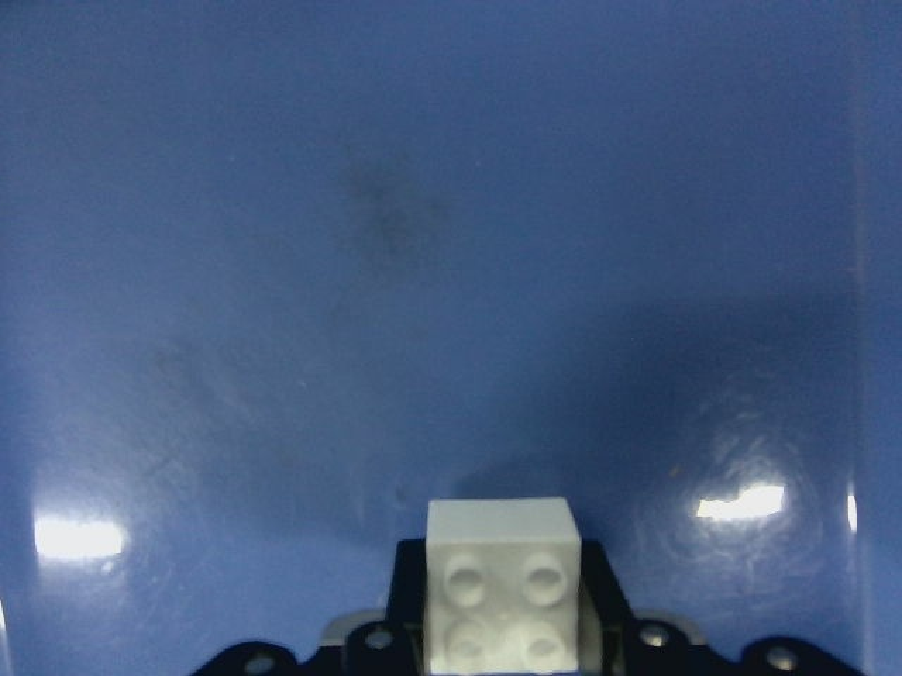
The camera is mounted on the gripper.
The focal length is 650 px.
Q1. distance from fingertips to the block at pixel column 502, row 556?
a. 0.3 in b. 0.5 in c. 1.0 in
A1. c

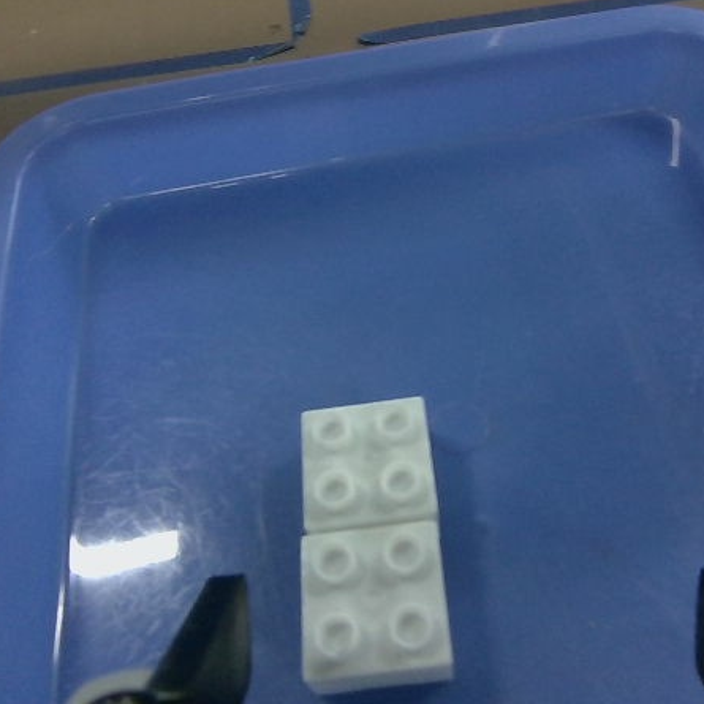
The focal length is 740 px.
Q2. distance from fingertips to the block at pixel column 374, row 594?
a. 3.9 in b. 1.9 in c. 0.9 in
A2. c

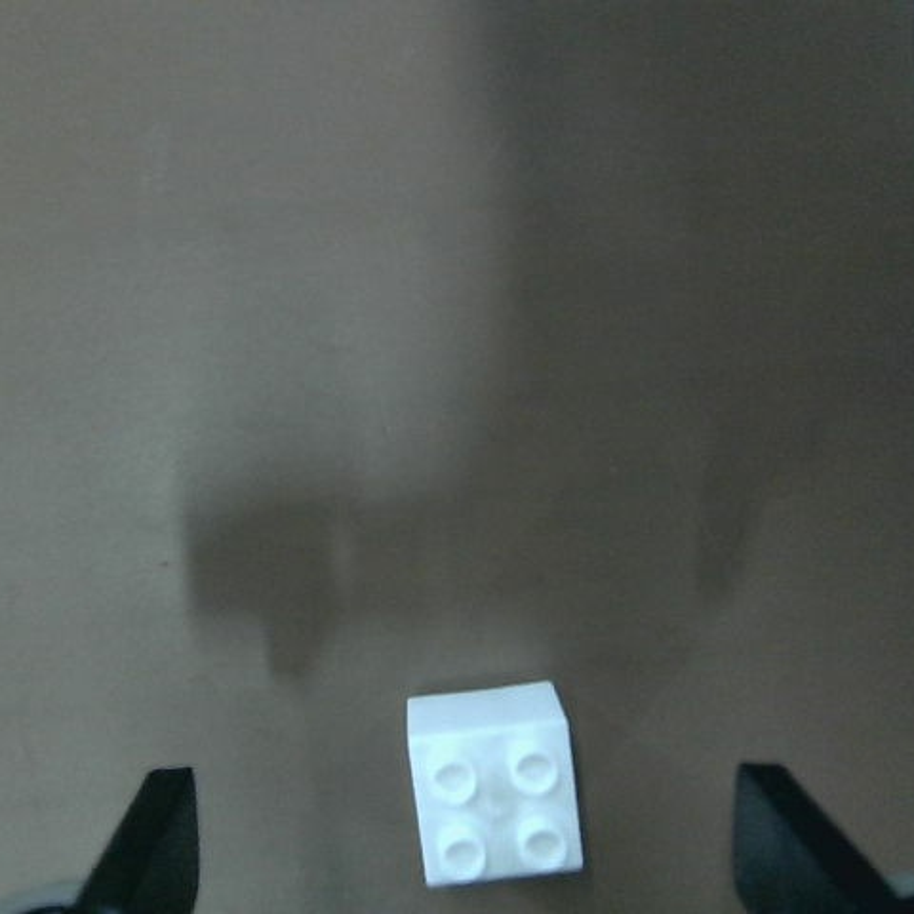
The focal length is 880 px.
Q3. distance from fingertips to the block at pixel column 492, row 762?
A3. 0.5 in

